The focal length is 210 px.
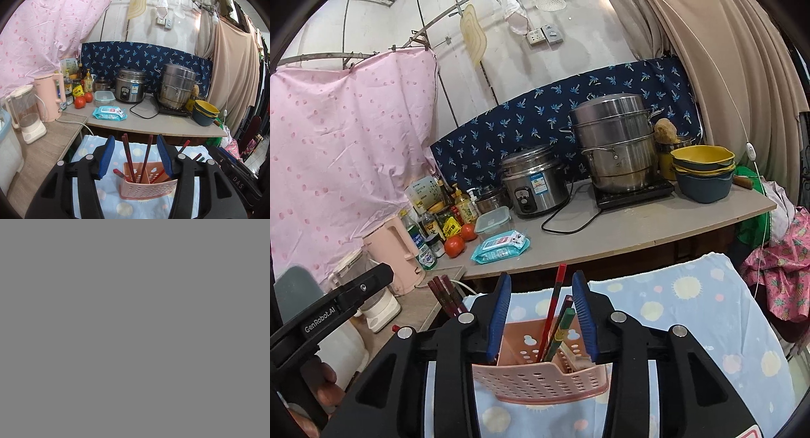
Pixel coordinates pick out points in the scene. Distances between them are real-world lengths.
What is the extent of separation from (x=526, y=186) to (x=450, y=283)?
56.4cm

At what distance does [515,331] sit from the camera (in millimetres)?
246

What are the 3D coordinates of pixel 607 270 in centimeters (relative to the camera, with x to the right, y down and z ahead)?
(19.4, 12.9, 59.1)

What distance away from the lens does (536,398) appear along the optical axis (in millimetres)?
230

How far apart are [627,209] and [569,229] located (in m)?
0.209

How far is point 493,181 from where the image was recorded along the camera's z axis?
1.139 meters

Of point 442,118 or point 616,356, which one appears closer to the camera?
point 616,356

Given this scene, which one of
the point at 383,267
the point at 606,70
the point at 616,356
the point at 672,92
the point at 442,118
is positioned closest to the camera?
the point at 616,356

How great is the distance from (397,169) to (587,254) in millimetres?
970

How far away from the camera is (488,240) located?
70.7 centimetres

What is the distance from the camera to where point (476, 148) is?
103.4cm

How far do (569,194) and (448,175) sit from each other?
74.0 cm

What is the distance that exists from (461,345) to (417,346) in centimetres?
2.2

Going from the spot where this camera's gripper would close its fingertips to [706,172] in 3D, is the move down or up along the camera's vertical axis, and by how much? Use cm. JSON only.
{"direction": "up", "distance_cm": 19.1}

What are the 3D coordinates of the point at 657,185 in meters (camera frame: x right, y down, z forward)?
(0.394, -0.139, 0.628)

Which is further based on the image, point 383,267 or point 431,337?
point 383,267

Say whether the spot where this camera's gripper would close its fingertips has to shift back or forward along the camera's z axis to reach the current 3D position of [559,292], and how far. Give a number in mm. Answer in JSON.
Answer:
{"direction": "forward", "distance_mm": 86}

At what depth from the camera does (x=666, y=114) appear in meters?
0.729

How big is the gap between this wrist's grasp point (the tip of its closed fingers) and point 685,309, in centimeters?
32.8

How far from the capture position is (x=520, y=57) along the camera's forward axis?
2.775 feet

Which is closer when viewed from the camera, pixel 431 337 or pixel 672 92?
pixel 431 337

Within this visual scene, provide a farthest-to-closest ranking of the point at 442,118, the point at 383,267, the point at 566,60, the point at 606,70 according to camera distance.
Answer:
the point at 442,118 > the point at 566,60 > the point at 606,70 > the point at 383,267

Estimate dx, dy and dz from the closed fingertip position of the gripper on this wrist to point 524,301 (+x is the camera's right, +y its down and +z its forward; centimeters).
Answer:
(-4.0, 13.7, 33.1)

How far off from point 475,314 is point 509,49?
1.261 metres

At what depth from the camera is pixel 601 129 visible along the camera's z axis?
22.47 inches

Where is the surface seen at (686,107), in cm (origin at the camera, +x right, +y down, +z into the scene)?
(64.8, -53.6, 65.2)

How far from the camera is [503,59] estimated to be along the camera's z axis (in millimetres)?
862
